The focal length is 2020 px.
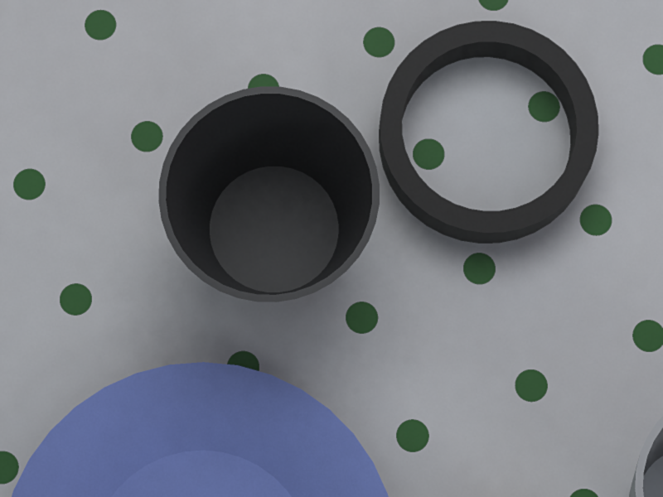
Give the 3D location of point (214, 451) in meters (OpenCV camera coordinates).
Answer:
(-0.051, 0.087, 0.872)

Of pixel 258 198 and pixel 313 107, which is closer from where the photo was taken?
pixel 313 107

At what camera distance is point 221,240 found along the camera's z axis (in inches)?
35.03

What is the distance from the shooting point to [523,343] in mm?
885

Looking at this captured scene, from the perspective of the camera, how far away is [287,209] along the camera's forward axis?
89.2 cm

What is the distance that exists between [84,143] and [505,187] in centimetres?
18.8

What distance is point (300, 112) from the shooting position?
840 millimetres

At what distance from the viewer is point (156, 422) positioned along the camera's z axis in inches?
34.17

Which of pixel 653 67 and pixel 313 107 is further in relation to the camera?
pixel 653 67

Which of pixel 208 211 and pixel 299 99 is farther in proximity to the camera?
pixel 208 211

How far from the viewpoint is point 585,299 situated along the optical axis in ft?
2.92

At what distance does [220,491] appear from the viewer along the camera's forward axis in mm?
869

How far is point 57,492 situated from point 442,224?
201 mm

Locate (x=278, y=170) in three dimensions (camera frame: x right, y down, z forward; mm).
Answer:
(-23, -35, 896)

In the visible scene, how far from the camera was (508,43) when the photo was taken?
2.908 feet

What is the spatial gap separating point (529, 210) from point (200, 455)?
0.580 ft

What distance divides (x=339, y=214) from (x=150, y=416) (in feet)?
0.39
